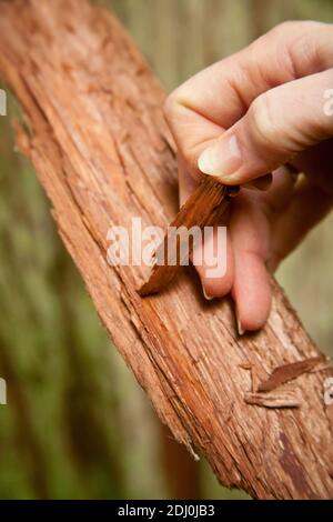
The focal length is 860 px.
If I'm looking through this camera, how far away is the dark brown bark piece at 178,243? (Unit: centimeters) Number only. 28.2
